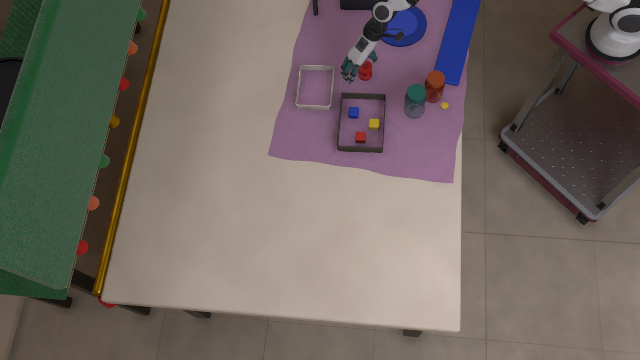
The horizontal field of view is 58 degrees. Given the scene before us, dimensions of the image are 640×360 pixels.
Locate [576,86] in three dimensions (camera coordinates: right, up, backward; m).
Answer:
(1.136, 0.414, -2.541)

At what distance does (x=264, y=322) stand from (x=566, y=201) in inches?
53.57

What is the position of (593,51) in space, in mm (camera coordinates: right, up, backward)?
(837, 393, -1756)

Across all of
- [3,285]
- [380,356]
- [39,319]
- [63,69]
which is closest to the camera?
[63,69]

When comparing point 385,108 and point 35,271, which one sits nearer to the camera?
point 35,271

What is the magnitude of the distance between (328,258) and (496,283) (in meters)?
0.974

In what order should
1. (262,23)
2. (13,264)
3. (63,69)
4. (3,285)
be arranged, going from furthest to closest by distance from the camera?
(262,23), (3,285), (63,69), (13,264)

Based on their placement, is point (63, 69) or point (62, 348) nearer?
point (63, 69)

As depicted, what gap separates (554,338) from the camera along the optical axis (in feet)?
7.549

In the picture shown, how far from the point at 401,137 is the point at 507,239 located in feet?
2.886

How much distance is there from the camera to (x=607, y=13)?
172.4 centimetres

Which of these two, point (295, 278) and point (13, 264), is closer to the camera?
point (13, 264)

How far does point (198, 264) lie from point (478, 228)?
50.37 inches

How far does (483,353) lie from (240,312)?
1104mm

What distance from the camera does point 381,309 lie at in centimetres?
169.3

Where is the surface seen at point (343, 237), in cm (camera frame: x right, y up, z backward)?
(7.3, -17.9, -178.5)

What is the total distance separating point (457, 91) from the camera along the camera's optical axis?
193.9 cm

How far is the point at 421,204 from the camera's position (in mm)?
1803

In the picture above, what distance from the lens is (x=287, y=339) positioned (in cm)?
238.8

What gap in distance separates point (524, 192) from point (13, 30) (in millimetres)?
2161

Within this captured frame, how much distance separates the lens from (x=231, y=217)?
72.47 inches

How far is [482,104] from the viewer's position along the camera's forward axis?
2714 millimetres

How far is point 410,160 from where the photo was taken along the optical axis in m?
1.860
